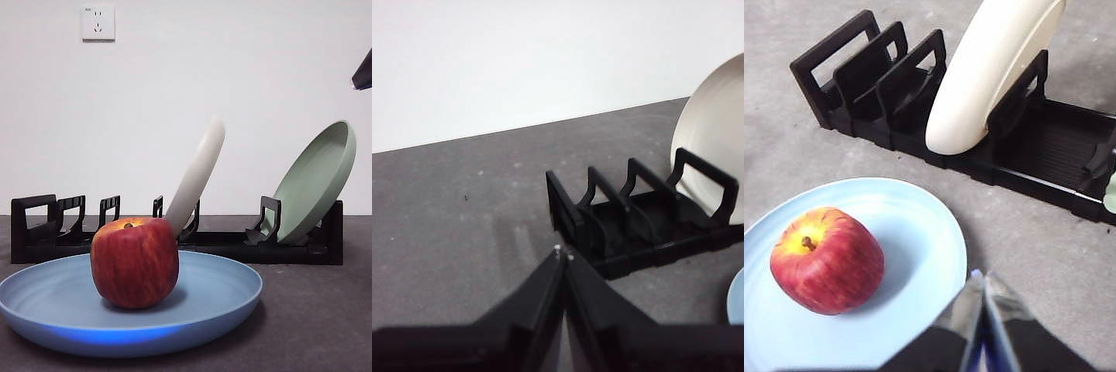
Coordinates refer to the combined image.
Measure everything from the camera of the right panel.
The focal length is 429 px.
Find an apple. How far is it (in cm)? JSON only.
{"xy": [826, 258], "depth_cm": 27.9}
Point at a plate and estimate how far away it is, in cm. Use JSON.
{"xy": [915, 253], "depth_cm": 35.6}
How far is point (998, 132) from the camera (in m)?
0.367
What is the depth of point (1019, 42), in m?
0.282
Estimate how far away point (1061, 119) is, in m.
0.433
